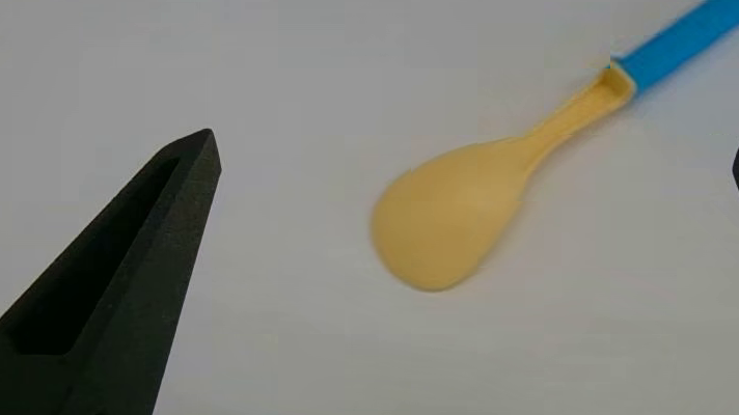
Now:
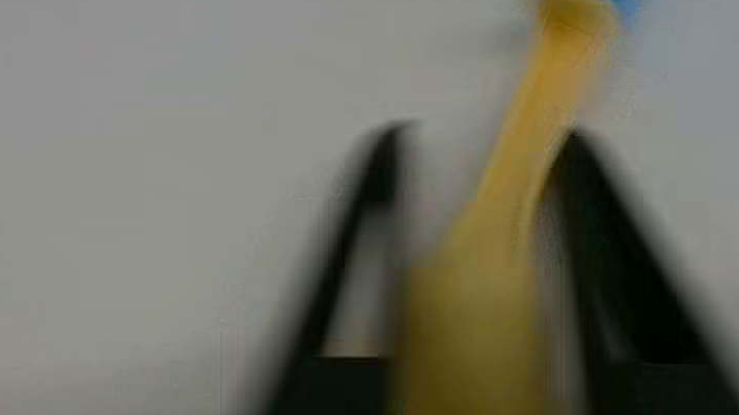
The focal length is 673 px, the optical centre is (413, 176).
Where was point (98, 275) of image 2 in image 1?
[274, 163]
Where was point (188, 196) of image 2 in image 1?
[335, 133]
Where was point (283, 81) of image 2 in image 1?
[408, 82]
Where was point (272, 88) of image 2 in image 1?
[401, 85]
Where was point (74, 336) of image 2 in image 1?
[252, 192]
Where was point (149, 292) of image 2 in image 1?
[300, 179]
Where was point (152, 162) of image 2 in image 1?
[320, 109]
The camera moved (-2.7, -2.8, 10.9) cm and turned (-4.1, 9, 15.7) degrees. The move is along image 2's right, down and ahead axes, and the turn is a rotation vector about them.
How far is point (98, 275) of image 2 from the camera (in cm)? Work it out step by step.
In image 1: (274, 163)
Lens distortion: small
With the camera's turn undone = (274, 163) rotated by (4.1, -9, -15.7) degrees = (155, 168)
Shift in y = 168 - 275 = -107 px
Pixels from centre = 168 - 176 = -8 px
Depth = (focal length * move down - pixels from centre * move ahead) / shift = (673 * (-2.8) - (-8) * 10.9) / (-107) = (-1884.4 - (-87.2)) / (-107) = -1797.2 / (-107) = 16.8 cm
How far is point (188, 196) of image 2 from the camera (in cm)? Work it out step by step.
In image 1: (335, 133)
Lens distortion: small
With the camera's turn undone = (335, 133) rotated by (4.1, -9, -15.7) degrees = (209, 121)
Shift in y = 121 - 196 = -75 px
Pixels from centre = 121 - 176 = -55 px
Depth = (focal length * move down - pixels from centre * move ahead) / shift = (673 * (-2.8) - (-55) * 10.9) / (-75) = (-1884.4 - (-599.5)) / (-75) = -1284.9 / (-75) = 17.1 cm
